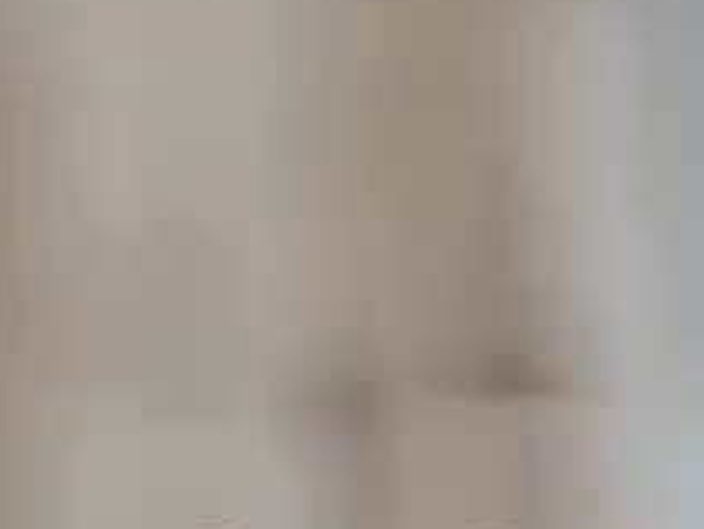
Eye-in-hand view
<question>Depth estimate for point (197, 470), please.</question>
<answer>33 centimetres</answer>
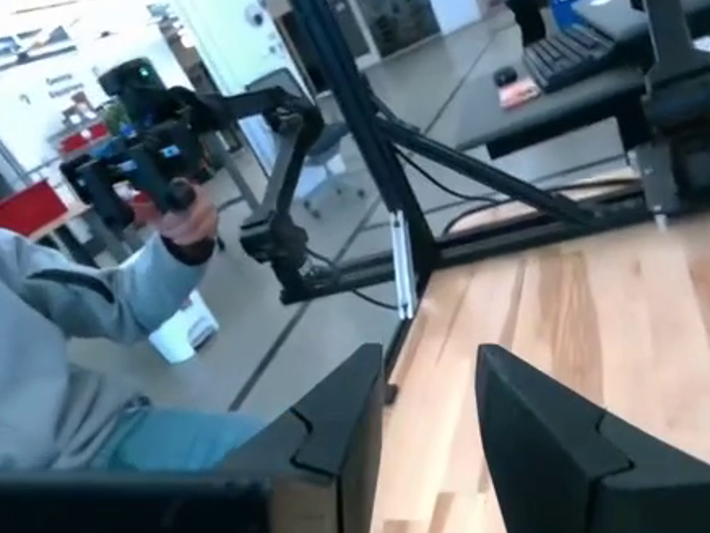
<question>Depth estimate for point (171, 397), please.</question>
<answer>257 centimetres</answer>
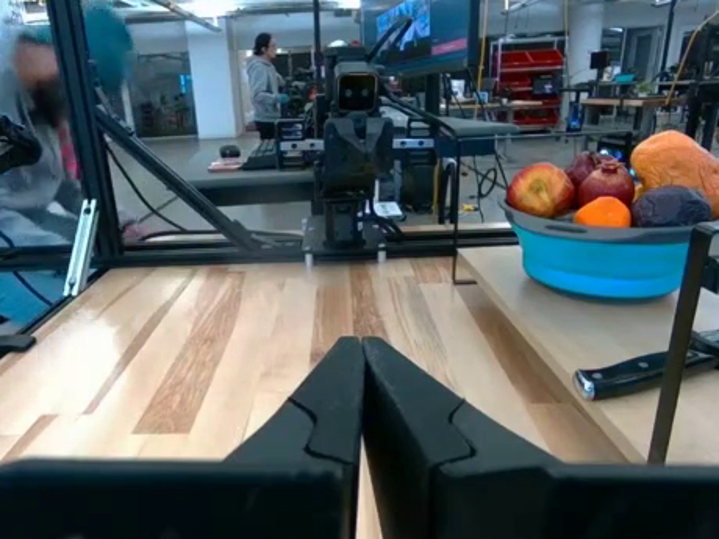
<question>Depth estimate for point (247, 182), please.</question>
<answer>107 centimetres</answer>
